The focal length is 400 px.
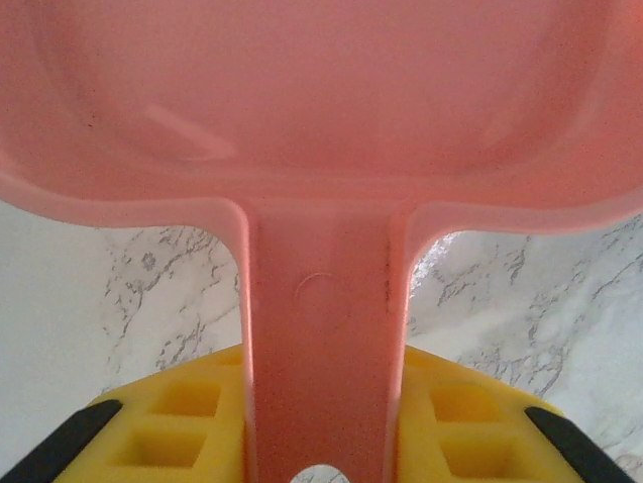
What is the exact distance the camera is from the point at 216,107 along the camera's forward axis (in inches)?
3.64

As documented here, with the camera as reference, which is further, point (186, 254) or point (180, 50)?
point (186, 254)

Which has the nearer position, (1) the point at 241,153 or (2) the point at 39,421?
(1) the point at 241,153

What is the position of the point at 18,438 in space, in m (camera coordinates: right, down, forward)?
(-0.113, 0.073, 0.146)

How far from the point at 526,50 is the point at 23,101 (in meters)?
0.108

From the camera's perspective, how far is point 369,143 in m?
0.095

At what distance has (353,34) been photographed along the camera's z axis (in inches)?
3.52

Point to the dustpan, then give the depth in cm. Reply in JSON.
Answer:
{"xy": [321, 120], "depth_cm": 9.4}

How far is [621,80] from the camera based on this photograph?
0.081 metres

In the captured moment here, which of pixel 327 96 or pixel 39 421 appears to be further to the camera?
pixel 39 421

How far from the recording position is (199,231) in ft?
0.380

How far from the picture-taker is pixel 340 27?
89mm

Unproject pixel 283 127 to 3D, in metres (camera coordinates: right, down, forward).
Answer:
(-0.009, -0.027, 0.094)

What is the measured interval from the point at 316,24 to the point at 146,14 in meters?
0.038

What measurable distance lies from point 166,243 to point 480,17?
101mm

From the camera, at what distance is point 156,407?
61mm

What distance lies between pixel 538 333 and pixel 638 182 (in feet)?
0.288

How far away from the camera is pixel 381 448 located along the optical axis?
0.200 ft
